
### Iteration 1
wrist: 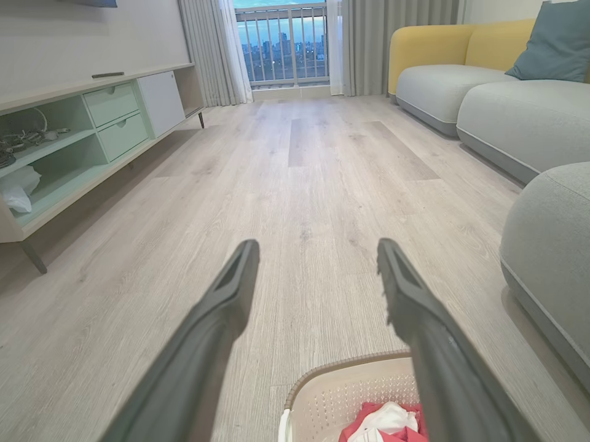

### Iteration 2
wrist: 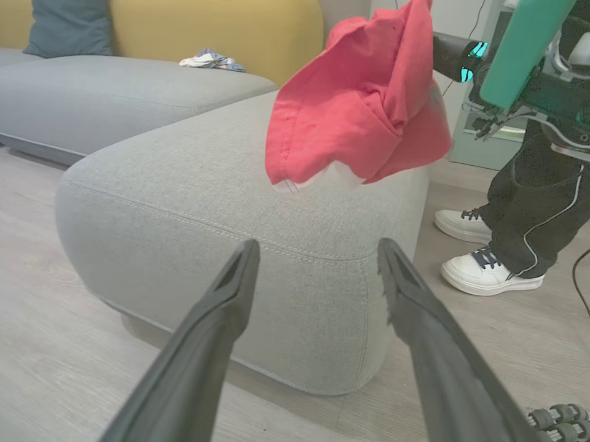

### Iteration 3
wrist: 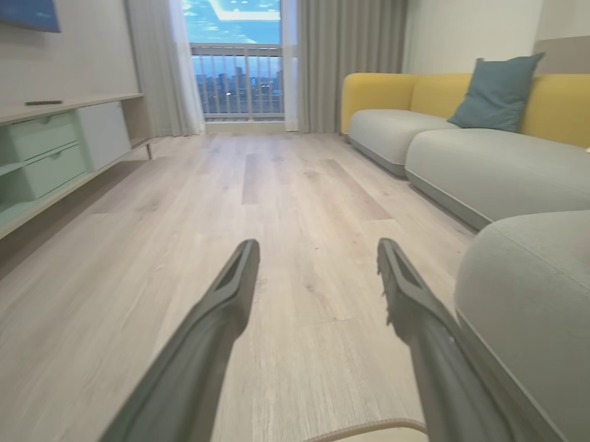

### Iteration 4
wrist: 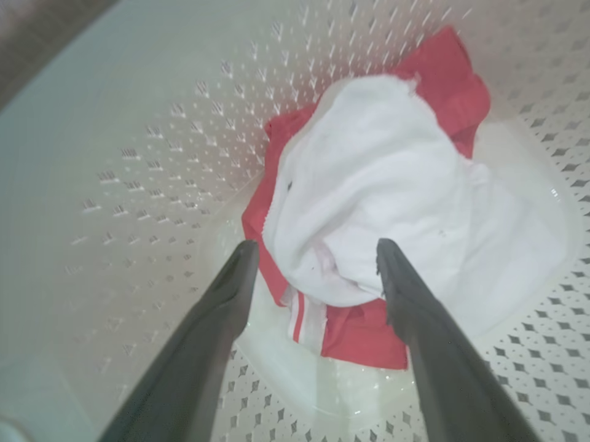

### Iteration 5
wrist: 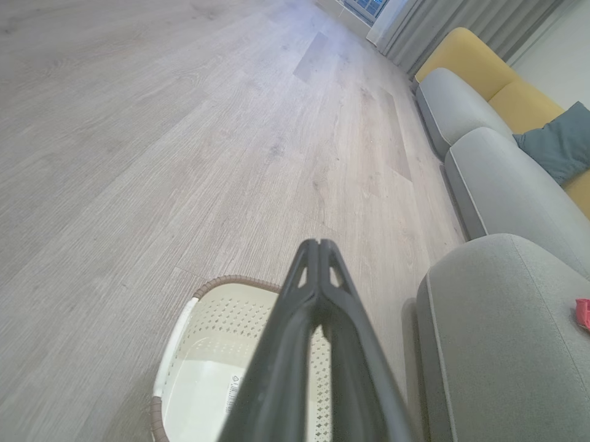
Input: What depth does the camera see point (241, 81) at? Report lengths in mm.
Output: 1153mm
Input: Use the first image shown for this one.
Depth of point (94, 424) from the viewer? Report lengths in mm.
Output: 590mm
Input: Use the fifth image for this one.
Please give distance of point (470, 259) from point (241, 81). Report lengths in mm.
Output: 999mm
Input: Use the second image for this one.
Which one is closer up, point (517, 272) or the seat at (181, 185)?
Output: The seat at (181, 185)
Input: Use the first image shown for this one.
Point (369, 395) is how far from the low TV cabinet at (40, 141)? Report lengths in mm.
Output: 1317mm
